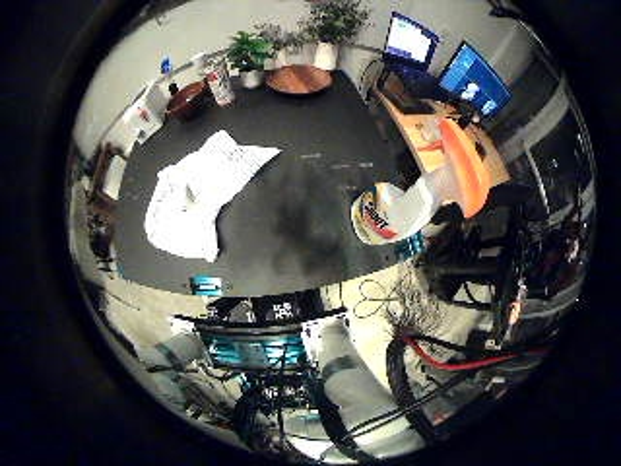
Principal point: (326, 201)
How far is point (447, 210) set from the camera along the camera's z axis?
25.40 inches

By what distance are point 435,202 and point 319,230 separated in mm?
240

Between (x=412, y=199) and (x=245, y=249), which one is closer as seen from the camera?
(x=412, y=199)

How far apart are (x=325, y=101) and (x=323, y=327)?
725mm

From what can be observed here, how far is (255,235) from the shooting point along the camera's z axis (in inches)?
11.59

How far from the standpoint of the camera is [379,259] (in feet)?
1.05

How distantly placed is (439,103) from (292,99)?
98.8 cm

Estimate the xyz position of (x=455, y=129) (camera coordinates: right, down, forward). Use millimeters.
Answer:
(116, -62, 100)

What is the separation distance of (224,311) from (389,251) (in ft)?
1.87

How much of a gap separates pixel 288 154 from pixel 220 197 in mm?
204

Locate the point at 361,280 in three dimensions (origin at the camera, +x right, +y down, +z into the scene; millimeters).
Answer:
(249, 654, 1028)

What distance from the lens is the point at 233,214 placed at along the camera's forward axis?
0.988 ft

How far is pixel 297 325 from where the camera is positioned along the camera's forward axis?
0.30 m

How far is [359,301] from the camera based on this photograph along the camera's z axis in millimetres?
965

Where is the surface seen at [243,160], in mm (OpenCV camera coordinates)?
(-215, -90, 325)

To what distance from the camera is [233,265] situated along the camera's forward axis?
0.26 meters

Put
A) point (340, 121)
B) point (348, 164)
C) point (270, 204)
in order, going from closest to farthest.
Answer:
point (270, 204) → point (348, 164) → point (340, 121)

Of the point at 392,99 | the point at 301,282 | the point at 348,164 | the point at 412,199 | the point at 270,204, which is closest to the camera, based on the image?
the point at 412,199

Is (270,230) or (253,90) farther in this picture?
(253,90)

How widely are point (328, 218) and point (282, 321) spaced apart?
0.33 m

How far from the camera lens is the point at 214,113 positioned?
0.40 meters

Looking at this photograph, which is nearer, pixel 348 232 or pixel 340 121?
pixel 348 232

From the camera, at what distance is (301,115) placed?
0.44 m
